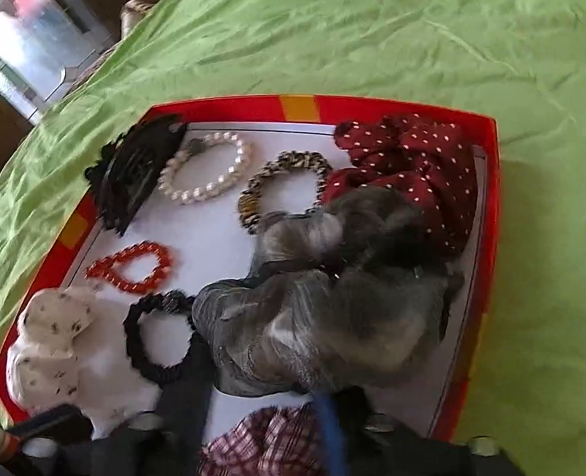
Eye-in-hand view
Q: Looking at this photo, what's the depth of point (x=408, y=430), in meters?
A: 0.08 meters
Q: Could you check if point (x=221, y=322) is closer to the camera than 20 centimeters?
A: yep
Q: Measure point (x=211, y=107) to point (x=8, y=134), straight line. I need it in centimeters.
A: 83 centimeters
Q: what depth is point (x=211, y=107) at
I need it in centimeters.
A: 25 centimeters
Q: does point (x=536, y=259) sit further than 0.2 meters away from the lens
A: nope
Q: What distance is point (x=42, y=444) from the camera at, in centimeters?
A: 6 centimeters
